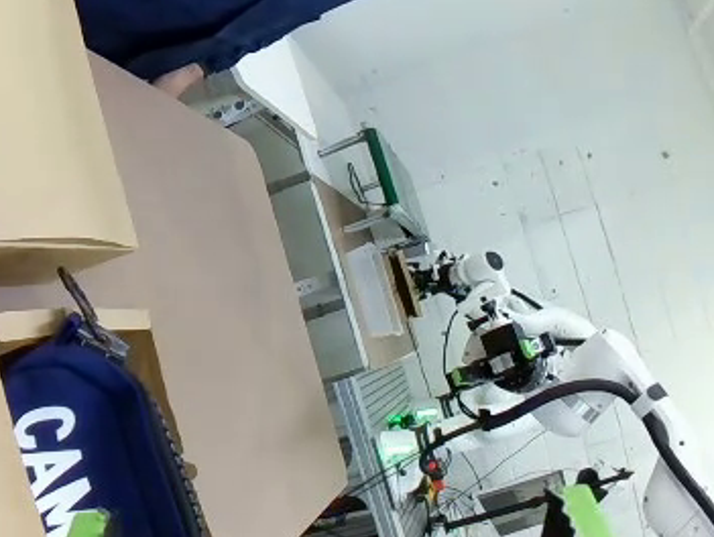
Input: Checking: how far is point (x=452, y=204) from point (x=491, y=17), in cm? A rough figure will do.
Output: roughly 97 cm
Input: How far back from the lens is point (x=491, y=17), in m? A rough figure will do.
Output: 3.50 m or so.
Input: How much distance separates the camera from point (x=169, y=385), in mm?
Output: 697 mm, roughly.
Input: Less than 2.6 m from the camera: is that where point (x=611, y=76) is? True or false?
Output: False
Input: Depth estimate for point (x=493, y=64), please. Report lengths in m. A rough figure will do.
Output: Around 3.72 m.
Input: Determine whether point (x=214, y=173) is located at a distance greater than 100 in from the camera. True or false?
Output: False
